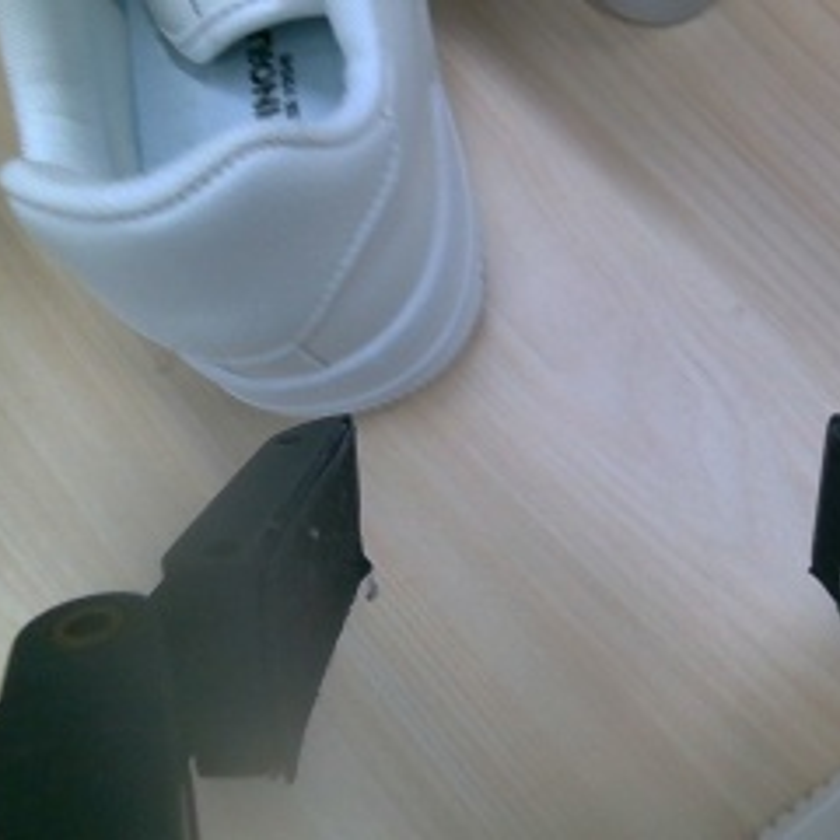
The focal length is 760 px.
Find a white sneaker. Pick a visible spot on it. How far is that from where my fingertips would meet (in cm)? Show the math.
Where the fingertips would meet: at (583, 463), depth ≈ 11.2 cm
White sneaker: at (232, 183), depth ≈ 12.7 cm
Forward = object depth - fingertip depth = 12.7 - 11.2 = 1.5 cm
Right of the fingertips ≈ -5.8 cm
Down from the fingertips ≈ -4.6 cm
Straight-line distance = √(forward² + right² + down²) = √(1.5² + (-5.8)² + (-4.6)²) = 7.6 cm
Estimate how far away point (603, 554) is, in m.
0.199
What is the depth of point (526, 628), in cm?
19.6
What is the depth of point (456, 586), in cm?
20.0
